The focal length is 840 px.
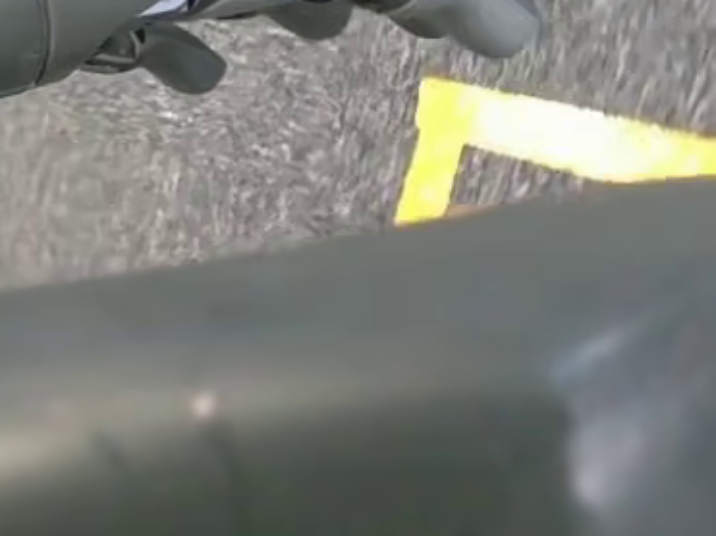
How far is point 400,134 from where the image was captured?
0.613 m

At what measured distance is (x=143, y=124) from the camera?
75.3cm

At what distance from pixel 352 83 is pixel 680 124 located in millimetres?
237

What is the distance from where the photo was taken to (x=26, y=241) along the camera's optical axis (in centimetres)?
87.5

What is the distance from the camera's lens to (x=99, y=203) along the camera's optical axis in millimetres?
801

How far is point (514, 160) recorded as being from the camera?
56.9 centimetres

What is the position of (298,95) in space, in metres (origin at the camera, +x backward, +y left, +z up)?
(-0.658, 0.048, 0.137)

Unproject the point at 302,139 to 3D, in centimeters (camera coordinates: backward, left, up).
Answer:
(-66.0, 4.5, 10.2)

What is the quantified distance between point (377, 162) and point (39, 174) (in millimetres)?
411

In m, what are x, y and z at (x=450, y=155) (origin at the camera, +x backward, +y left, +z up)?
(-0.596, -0.065, 0.080)

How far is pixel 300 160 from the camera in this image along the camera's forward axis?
66.3 cm

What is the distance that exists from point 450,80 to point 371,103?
66 millimetres

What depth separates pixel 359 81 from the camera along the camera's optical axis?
62.6 centimetres

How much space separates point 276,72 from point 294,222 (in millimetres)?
122

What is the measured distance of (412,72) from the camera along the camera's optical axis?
1.977 feet

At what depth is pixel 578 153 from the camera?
21.47 inches
